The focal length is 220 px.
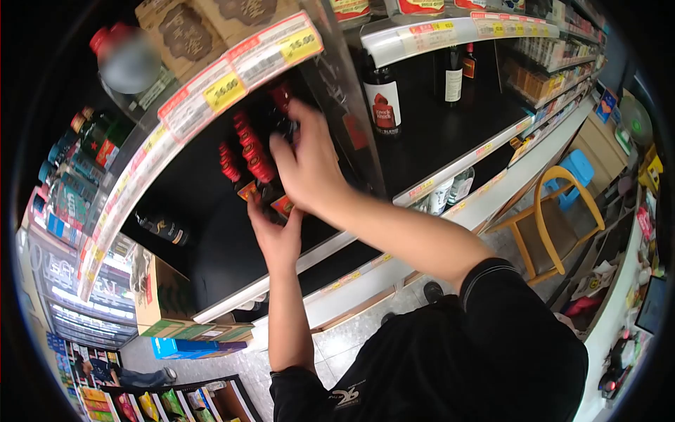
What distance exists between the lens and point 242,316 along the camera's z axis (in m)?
0.933

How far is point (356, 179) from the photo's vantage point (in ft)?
1.606

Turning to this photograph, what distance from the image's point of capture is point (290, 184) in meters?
0.238

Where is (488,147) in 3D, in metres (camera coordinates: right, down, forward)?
(0.343, -0.176, 0.412)

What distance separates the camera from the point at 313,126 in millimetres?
242

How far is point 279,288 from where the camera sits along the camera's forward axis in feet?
1.124

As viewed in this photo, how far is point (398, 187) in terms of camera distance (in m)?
0.597

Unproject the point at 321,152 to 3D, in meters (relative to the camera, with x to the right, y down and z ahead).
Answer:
(-0.028, -0.079, 0.241)

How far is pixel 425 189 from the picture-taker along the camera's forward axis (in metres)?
0.428

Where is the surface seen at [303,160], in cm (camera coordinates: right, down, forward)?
(-4.7, -6.8, 23.5)

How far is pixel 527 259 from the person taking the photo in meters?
0.889

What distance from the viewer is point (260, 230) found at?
35.2cm

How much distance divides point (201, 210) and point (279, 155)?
1.460 feet
